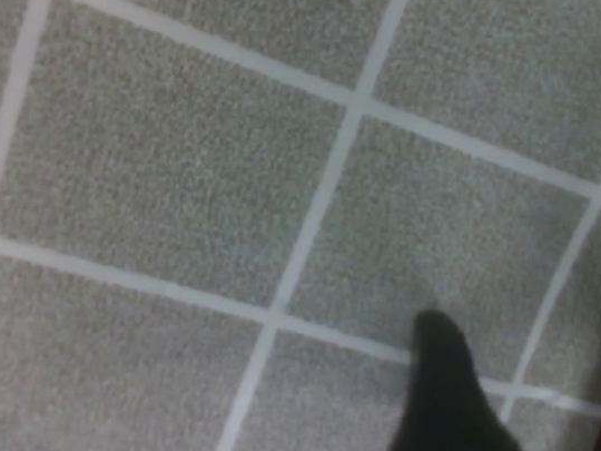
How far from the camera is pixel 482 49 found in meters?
0.11

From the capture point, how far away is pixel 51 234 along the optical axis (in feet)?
0.35

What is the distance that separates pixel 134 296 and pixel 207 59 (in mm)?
40

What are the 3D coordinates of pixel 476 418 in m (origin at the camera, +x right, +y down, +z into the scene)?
(0.021, 0.023, 0.080)

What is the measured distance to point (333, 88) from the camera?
0.11 metres

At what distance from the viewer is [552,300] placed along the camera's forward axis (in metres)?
0.12

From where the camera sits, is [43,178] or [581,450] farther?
[581,450]

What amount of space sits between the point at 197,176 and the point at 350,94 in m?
0.03

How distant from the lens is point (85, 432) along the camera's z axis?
0.379 ft

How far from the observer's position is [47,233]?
0.345ft

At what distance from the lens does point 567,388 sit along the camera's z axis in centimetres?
13.1

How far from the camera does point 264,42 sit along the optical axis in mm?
103

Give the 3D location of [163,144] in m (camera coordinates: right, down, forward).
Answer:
(-0.021, -0.013, 0.105)

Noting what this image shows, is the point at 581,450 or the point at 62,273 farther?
the point at 581,450

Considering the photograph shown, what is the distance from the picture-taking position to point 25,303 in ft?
0.35

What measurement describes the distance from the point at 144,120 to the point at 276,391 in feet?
0.17

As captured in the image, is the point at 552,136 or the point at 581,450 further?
the point at 581,450

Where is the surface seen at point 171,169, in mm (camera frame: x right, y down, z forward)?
(-20, -9, 106)

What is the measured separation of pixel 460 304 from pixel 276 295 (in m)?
0.03

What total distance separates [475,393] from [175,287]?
2.01 inches

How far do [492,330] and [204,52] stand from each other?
2.79 inches
